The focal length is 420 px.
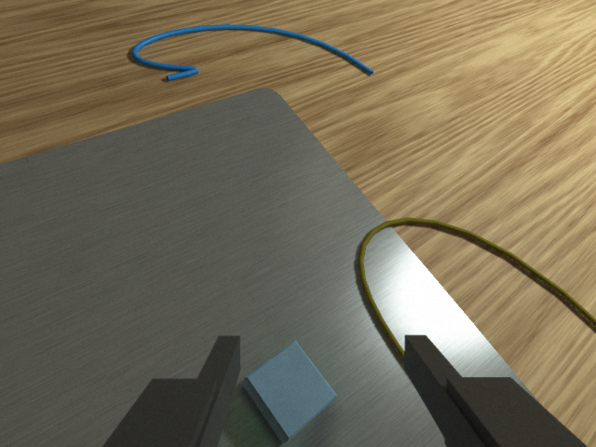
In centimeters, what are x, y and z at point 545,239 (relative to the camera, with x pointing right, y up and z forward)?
(17.4, -1.1, 29.3)

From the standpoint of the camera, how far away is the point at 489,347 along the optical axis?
238 millimetres

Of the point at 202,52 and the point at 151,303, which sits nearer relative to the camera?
the point at 151,303

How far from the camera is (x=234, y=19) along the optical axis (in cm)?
35.5

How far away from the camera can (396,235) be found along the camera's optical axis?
26.7cm

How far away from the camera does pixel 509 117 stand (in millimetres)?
361

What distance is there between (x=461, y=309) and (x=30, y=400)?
0.225 m

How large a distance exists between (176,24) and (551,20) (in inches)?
16.56

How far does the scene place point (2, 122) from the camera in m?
0.252

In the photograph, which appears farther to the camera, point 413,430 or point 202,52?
point 202,52

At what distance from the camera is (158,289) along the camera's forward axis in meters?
0.217

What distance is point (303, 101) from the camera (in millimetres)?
318

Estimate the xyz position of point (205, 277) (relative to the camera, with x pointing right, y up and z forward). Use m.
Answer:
(-0.050, -0.029, 0.225)

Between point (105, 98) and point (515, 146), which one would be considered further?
point (515, 146)

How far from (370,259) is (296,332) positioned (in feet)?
0.218

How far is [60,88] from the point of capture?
275 millimetres

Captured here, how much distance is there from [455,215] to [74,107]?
0.864 feet
